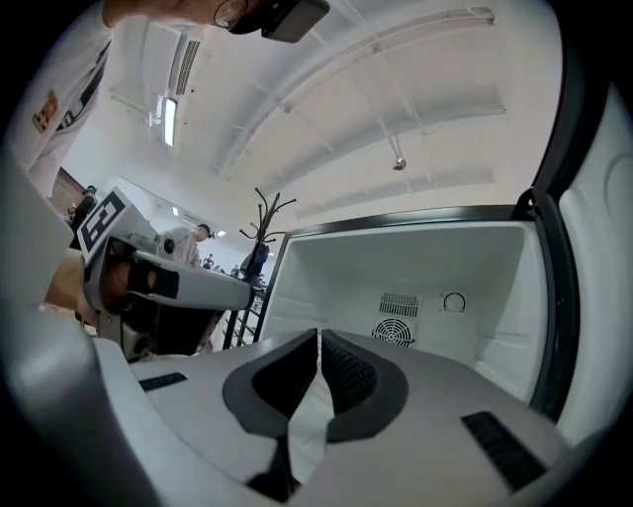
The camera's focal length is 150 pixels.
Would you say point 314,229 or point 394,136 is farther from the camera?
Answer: Point 394,136 is more distant.
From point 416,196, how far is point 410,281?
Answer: My estimate is 4.108 meters.
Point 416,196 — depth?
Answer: About 3.310 meters.
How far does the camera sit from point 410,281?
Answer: The camera is 0.293 meters from point 410,281.
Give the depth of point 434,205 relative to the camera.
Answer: 3.298 meters from the camera.
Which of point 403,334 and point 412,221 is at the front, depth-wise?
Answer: Point 412,221, it seems.
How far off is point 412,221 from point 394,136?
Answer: 3.102 meters
